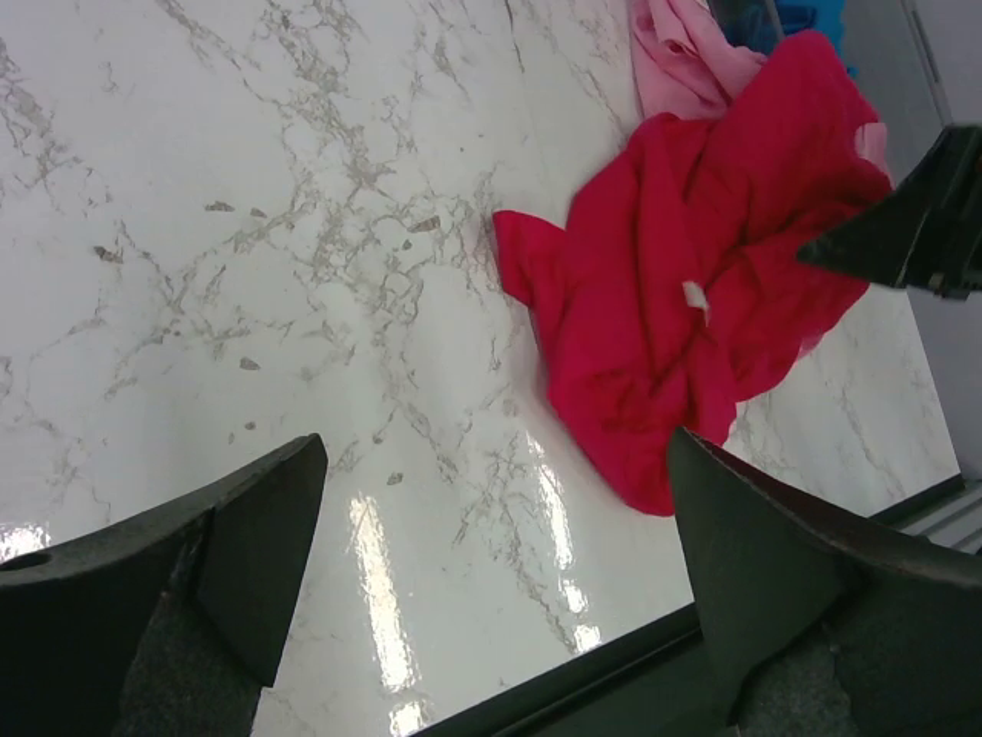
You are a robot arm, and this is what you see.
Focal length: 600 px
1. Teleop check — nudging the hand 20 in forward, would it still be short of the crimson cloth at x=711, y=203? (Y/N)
N.
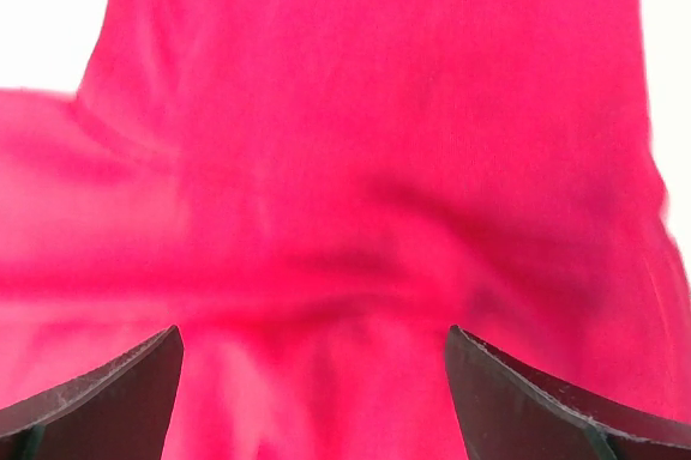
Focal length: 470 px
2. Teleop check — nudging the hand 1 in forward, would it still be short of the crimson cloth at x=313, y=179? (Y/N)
Y.
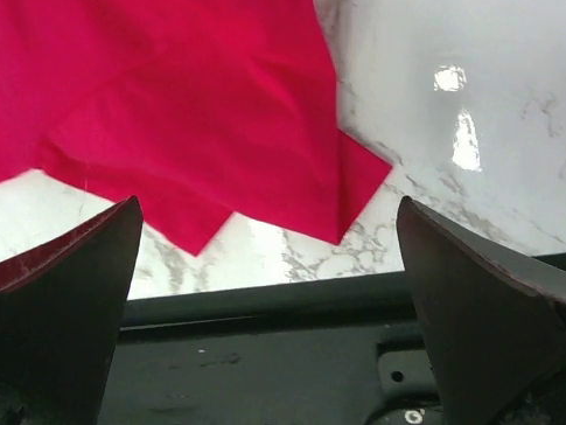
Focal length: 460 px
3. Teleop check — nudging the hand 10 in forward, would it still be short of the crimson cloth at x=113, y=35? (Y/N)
N.
